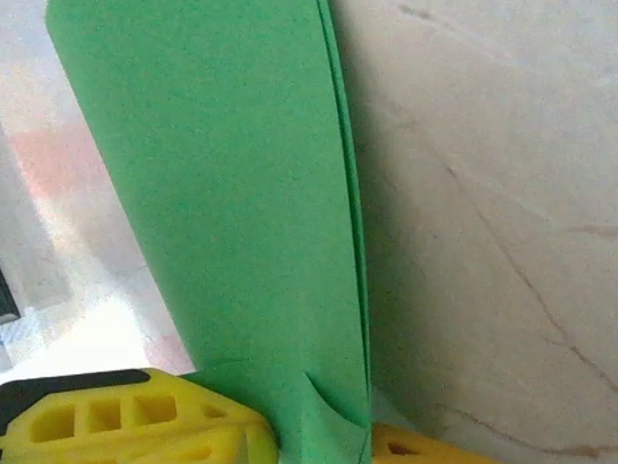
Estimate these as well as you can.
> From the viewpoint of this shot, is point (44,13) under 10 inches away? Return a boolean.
true
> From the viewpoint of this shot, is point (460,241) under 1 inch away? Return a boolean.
false
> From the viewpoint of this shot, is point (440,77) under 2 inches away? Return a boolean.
false
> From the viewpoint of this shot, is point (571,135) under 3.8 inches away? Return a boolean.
true
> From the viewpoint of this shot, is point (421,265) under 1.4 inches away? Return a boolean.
false
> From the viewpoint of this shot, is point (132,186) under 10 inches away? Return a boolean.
true
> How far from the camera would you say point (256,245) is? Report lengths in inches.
4.3
